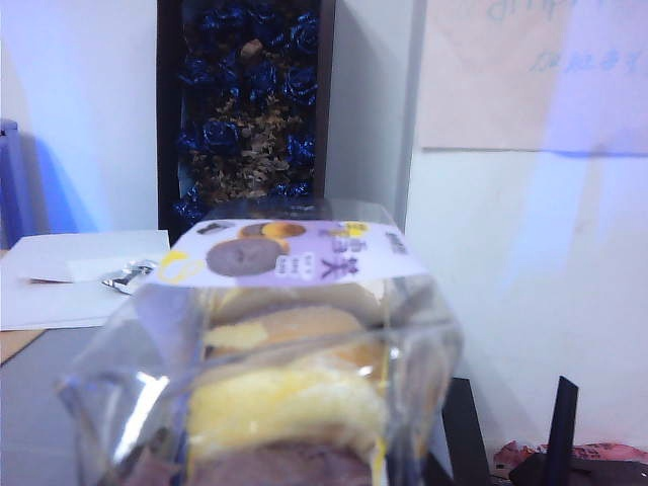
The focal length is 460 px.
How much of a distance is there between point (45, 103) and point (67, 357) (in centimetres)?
61.0

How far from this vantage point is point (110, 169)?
77.7cm

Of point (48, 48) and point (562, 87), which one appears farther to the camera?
point (48, 48)

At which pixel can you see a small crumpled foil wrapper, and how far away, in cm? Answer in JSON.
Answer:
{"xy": [128, 275], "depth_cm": 41.3}

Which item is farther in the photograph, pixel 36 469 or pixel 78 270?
pixel 78 270

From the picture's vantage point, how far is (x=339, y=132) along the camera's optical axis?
71.8 centimetres

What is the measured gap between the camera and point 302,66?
2.008 ft

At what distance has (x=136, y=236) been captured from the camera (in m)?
0.528

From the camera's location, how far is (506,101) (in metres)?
0.505

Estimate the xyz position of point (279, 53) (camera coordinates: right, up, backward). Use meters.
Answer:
(-0.067, 0.253, -0.621)

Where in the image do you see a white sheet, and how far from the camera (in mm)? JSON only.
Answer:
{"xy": [70, 269], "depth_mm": 428}

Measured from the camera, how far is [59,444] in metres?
0.234

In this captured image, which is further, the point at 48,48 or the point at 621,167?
the point at 48,48

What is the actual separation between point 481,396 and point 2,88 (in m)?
0.877

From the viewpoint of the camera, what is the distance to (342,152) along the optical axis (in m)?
0.727

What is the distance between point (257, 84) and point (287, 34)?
0.075 m

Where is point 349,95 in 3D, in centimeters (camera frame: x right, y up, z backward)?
(3.0, 22.1, -69.9)

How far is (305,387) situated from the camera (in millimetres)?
62

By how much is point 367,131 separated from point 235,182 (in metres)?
0.222
